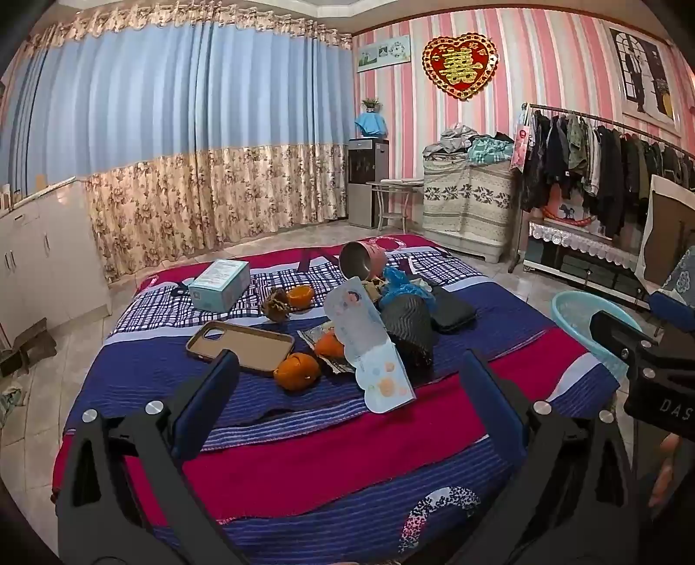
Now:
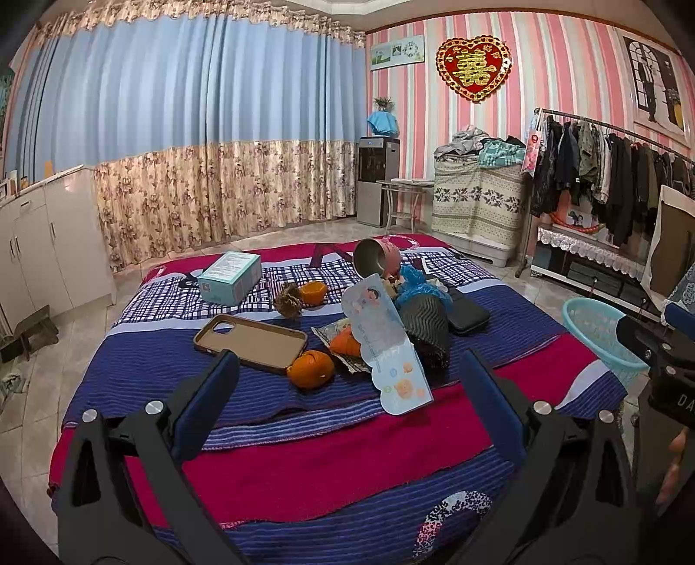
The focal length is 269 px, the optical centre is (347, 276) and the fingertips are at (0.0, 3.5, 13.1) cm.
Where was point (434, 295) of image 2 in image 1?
[416, 295]
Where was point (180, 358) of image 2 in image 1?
[173, 365]
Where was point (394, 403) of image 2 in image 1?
[377, 401]
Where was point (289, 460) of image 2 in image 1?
[277, 458]
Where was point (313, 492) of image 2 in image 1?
[300, 488]
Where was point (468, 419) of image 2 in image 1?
[453, 416]
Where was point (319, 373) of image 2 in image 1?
[305, 375]
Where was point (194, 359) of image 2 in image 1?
[187, 365]
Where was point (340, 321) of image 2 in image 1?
[325, 324]
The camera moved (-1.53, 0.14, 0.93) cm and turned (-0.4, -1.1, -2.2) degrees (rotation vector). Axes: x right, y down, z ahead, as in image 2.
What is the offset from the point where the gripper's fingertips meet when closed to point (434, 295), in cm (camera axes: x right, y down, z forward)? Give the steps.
Same point in image 1: (416, 295)
Lens distortion: too large to triangulate
Depth ≈ 31.9 cm
Right of the camera ≈ 10.8 cm
Down from the camera ≈ 2.4 cm
From the fingertips = (right, down, depth) − fingertips = (10.8, 2.4, 31.9) − (0.0, 3.5, 13.1) = (10.8, -1.1, 18.8) cm
Between the fingers? no
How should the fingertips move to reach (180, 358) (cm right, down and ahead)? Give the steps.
Same point in image 1: (173, 365)
Lens distortion: too large to triangulate
Depth ≈ 27.8 cm
Right of the camera ≈ -21.0 cm
Down from the camera ≈ 10.3 cm
From the fingertips = (right, down, depth) − fingertips = (-21.0, 10.3, 27.8) − (0.0, 3.5, 13.1) = (-21.0, 6.8, 14.7) cm
Between the fingers? no
